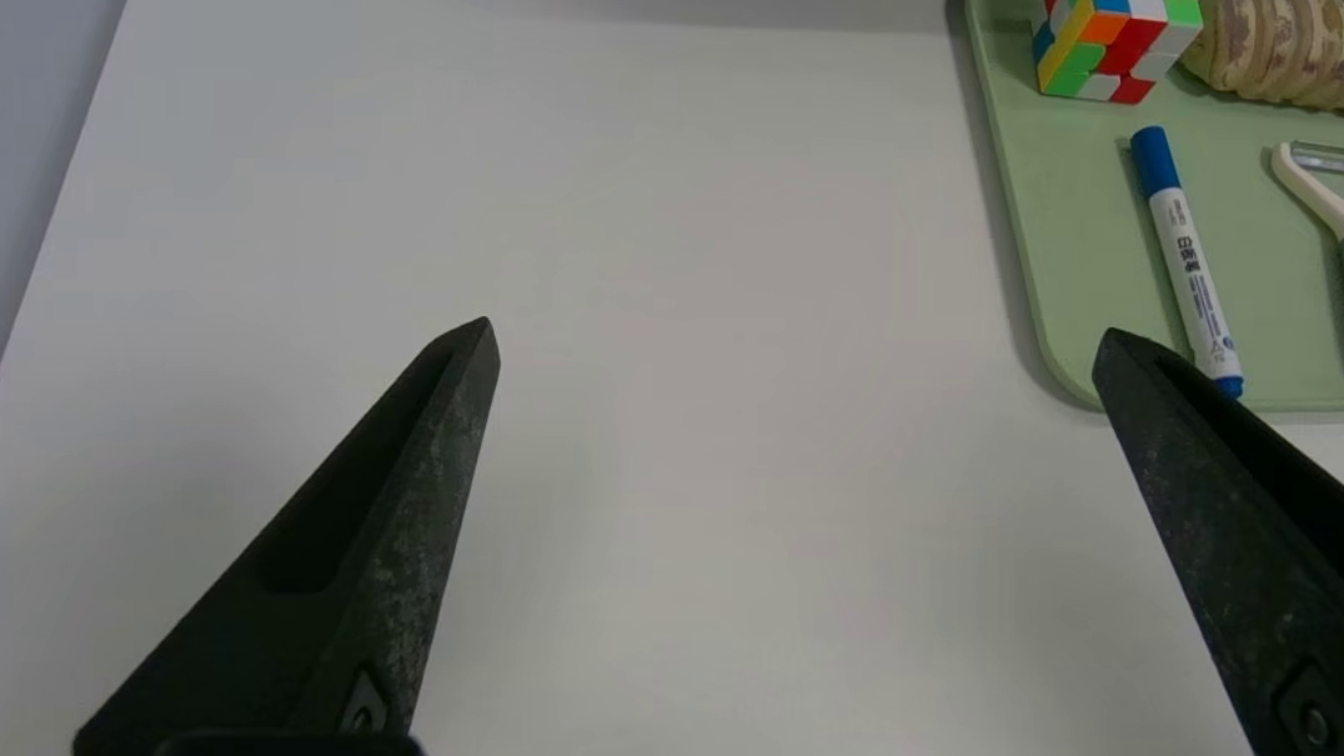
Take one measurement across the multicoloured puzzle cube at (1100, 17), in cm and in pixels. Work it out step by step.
Physical span: about 7.9 cm
Edges: (1036, 13), (1200, 24)
Span in pixels = sqrt((1200 - 1036)^2 + (24 - 13)^2) = 164 px
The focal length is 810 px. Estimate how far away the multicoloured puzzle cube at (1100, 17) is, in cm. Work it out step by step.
Depth = focal length * physical span / span in pixels = 810 * 7.9 / 164 = 39.0 cm
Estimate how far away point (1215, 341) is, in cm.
34.9
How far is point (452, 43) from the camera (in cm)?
39.9
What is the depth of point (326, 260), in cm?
34.3
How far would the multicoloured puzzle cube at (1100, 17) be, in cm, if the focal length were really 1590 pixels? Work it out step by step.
Depth = focal length * physical span / span in pixels = 1590 * 7.9 / 164 = 76.6 cm
